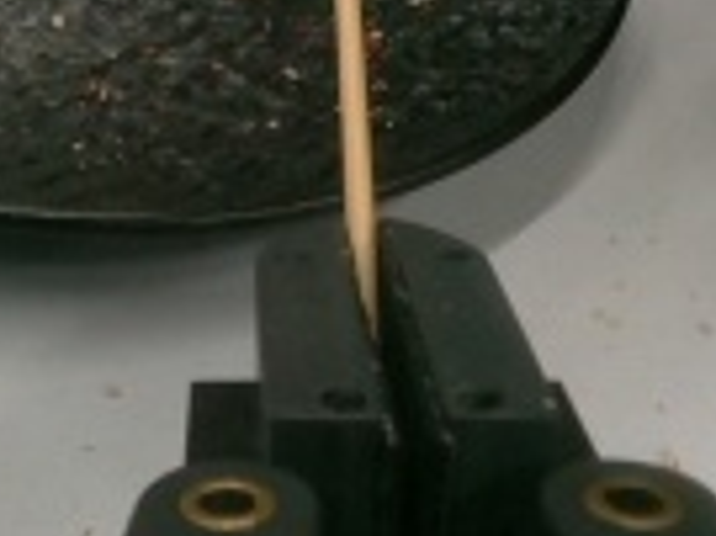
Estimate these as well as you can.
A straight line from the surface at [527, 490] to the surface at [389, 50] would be 5.9 inches long.
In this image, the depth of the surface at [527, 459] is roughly 3.0 inches.
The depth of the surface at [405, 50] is 8.4 inches.
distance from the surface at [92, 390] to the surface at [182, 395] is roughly 0.5 inches
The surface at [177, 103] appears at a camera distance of 7.7 inches.
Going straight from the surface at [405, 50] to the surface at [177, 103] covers 1.7 inches.
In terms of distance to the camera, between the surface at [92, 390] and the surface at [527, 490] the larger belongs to the surface at [92, 390].
